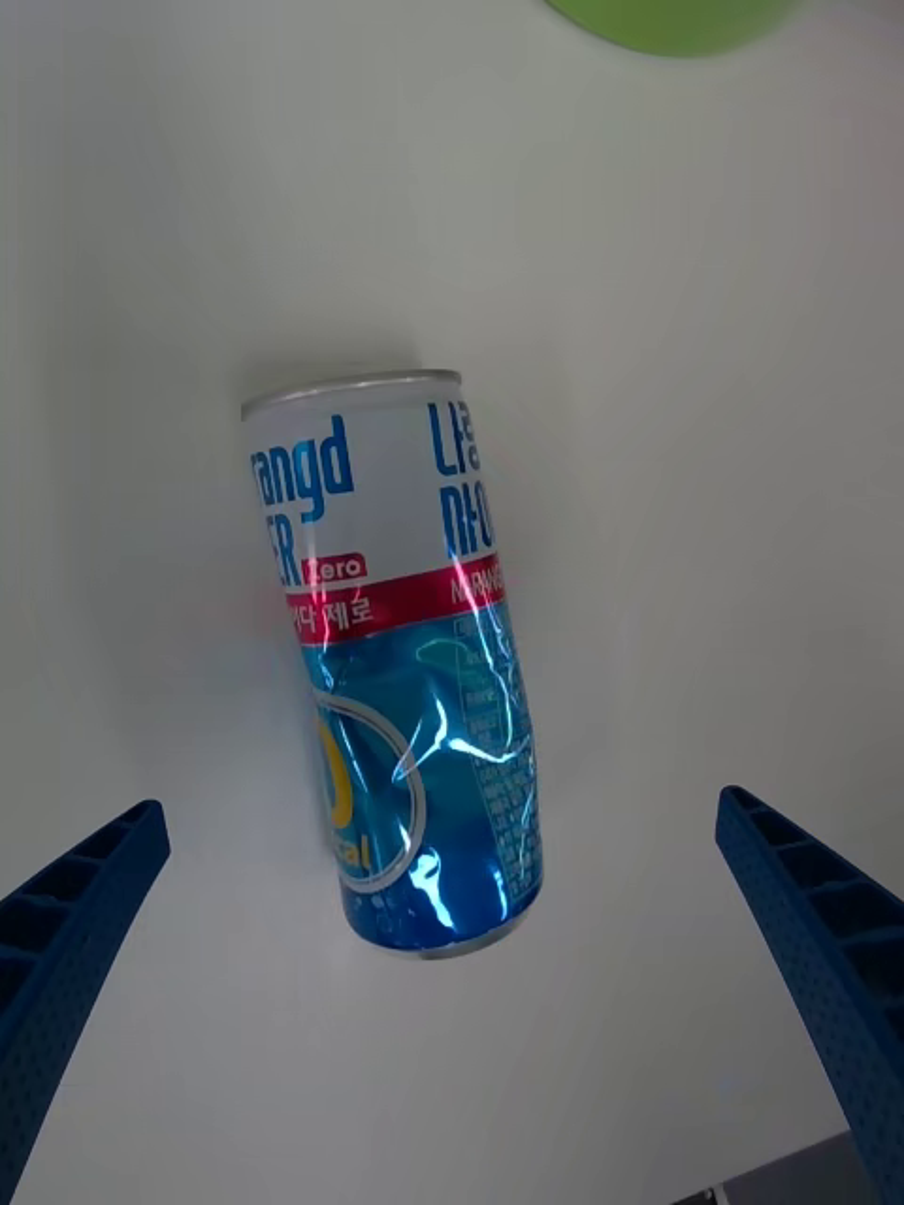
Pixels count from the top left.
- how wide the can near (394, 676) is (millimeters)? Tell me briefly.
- The can near (394, 676) is roughly 49 millimeters across.
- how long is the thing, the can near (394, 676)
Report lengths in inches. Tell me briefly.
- At full length, the can near (394, 676) measures close to 5.1 inches.
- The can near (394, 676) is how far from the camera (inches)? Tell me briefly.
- The can near (394, 676) lies at roughly 6.3 inches from the camera.
